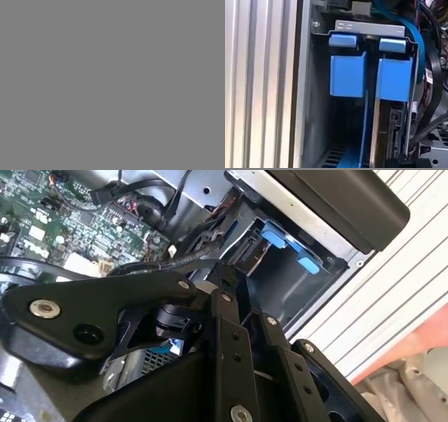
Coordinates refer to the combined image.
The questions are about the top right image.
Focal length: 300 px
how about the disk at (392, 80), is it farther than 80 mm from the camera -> yep
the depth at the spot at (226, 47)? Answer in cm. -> Depth: 37.5 cm.
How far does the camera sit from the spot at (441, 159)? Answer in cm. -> I'd estimate 24.1 cm.
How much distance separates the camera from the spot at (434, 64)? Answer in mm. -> I'd say 212 mm.
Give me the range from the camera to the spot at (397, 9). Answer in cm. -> Roughly 24.9 cm.
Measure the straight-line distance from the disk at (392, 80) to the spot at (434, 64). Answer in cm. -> Around 4.7 cm.
